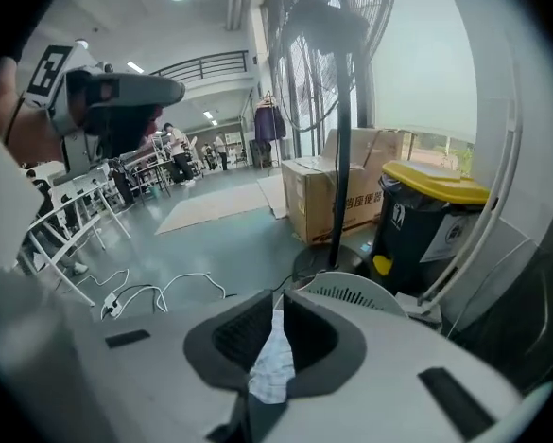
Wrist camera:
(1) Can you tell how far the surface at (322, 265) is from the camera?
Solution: about 0.72 m
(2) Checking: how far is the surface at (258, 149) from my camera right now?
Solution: about 3.30 m
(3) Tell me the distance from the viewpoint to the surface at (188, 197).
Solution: about 2.16 m
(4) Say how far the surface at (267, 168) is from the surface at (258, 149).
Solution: about 0.66 m
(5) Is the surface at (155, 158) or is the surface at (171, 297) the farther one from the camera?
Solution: the surface at (155, 158)
